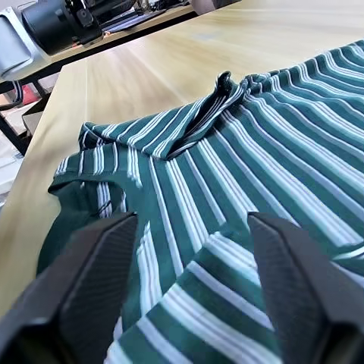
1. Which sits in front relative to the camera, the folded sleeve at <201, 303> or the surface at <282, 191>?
The folded sleeve at <201, 303>
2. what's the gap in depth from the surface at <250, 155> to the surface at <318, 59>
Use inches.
3.4in
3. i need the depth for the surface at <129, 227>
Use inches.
3.6in
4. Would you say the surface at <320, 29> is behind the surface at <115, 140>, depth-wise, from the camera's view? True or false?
True
